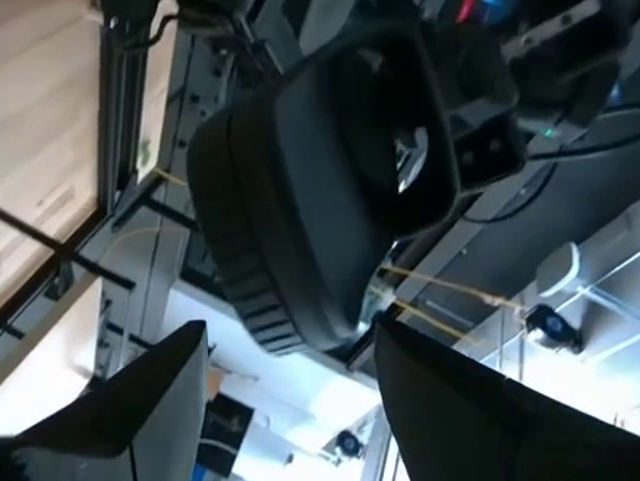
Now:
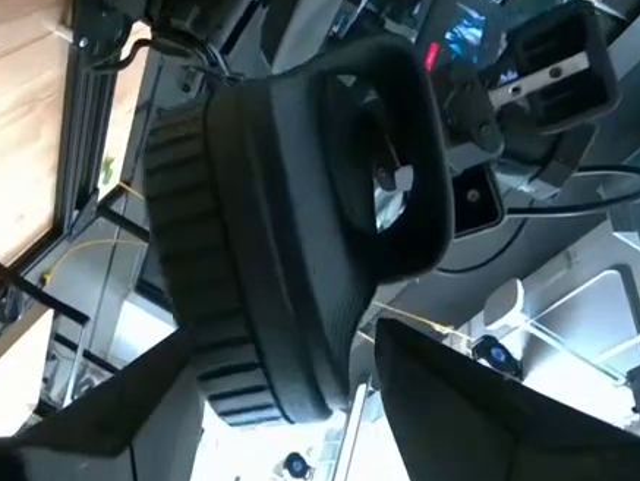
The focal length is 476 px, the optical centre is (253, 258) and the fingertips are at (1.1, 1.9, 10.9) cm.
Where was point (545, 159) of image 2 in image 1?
[569, 102]
